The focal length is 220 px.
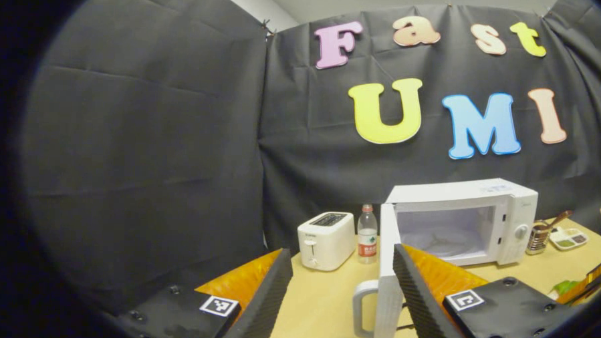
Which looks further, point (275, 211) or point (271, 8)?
point (271, 8)

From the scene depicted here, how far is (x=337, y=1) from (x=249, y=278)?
3.14m

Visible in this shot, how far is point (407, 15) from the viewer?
2.756 feet

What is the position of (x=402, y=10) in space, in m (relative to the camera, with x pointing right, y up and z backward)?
(0.579, 1.127, -0.863)

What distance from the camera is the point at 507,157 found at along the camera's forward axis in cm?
61.4

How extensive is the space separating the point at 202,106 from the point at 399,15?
1.26 meters

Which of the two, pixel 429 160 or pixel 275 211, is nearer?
pixel 429 160

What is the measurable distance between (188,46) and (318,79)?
0.72 m

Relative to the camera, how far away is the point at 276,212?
113.7 cm

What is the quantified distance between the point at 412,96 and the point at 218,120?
0.91 metres

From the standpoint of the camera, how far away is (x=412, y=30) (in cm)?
82.9

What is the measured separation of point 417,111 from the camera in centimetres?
81.4

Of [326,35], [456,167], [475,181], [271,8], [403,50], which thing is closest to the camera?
[475,181]

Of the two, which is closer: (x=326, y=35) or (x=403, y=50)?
(x=403, y=50)

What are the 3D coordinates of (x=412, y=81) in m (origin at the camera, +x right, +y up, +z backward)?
(0.513, 0.466, -0.825)

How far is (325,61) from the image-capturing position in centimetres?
106.0

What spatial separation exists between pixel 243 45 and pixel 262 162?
0.79 m

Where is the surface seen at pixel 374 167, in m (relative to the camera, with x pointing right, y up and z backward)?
(0.330, 0.006, -0.913)

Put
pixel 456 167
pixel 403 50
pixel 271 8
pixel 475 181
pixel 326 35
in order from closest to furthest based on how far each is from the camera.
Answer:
pixel 475 181 < pixel 456 167 < pixel 403 50 < pixel 326 35 < pixel 271 8

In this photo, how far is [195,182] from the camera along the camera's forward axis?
81.9cm

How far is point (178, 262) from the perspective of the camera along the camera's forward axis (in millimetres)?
690

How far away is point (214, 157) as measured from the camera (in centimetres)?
90.9

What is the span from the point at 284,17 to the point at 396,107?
101.82 inches
